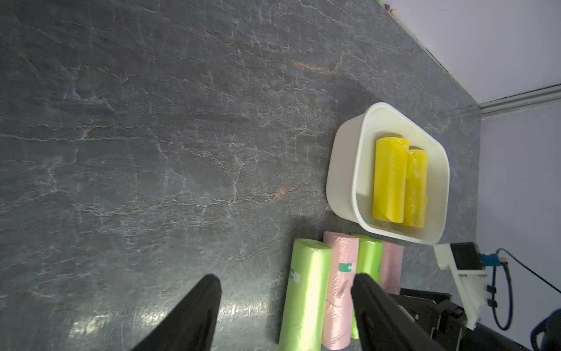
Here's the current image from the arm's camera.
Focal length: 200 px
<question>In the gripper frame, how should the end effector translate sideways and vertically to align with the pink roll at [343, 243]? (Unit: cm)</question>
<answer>To center the pink roll at [343, 243] on the tool axis, the gripper moves 8.0 centimeters to the right and 10.5 centimeters down.</answer>
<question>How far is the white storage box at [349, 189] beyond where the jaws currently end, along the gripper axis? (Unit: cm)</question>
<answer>Estimated 14.6 centimeters.</answer>
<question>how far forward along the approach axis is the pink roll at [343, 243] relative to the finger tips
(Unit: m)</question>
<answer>0.130 meters ahead.</answer>
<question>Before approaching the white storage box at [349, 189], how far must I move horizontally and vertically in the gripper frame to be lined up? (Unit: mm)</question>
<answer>It's 83 millimeters to the right and 38 millimeters down.</answer>
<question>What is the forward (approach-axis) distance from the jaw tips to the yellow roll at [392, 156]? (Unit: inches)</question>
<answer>The yellow roll at [392, 156] is 9.2 inches ahead.</answer>
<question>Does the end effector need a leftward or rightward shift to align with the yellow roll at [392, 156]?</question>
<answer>Right!</answer>
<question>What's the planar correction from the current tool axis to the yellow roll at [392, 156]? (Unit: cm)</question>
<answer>Aligning the claw with the yellow roll at [392, 156] in the end effector's frame takes 17.8 centimeters to the right and 3.3 centimeters down.</answer>
